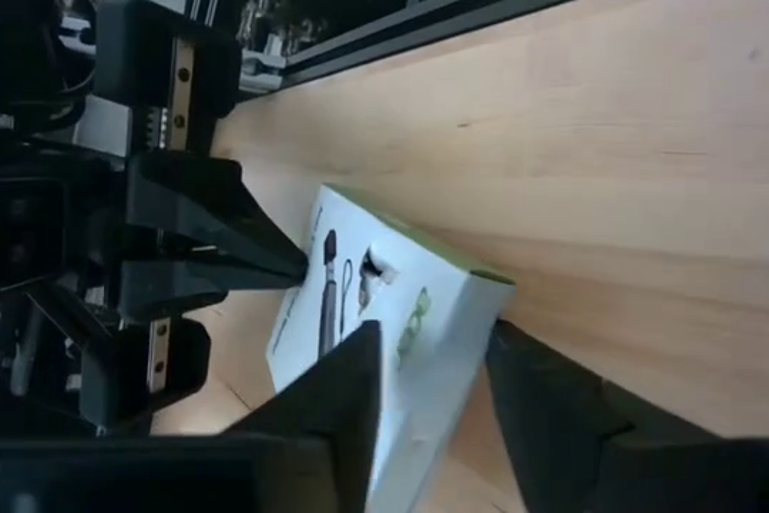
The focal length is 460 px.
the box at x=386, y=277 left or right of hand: left
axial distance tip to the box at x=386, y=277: 0.6 in
